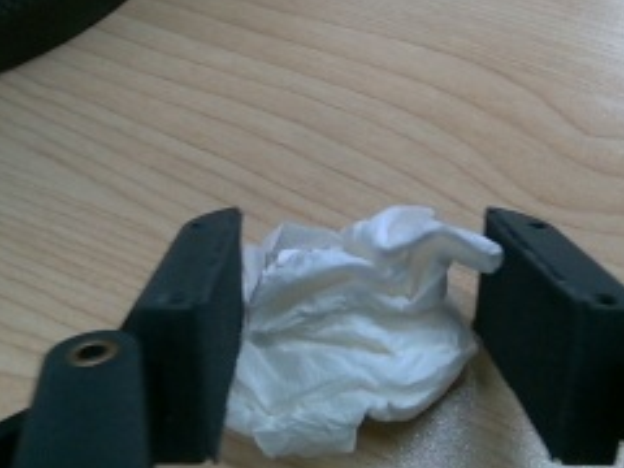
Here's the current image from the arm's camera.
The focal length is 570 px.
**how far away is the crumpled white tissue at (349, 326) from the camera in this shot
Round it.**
around 4 in

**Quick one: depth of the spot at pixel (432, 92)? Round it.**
around 6 in

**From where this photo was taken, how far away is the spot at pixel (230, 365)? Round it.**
around 3 in

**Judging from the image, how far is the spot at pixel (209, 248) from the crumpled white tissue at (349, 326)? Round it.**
around 1 in

